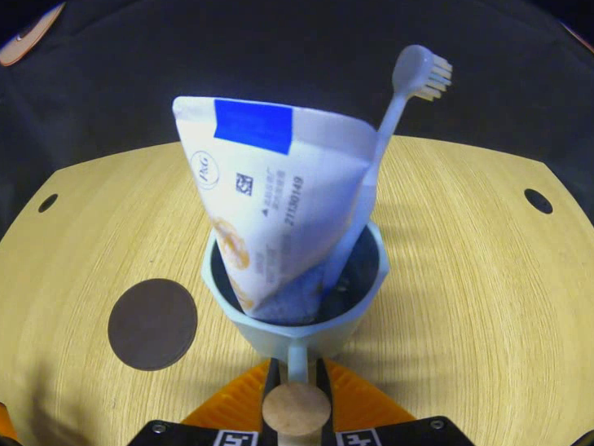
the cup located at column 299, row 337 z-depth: 10 cm
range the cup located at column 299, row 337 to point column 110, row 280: 23 cm
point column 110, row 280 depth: 22 cm
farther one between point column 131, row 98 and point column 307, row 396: Point column 131, row 98
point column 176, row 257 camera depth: 24 cm
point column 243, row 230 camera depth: 7 cm
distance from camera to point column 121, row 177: 37 cm
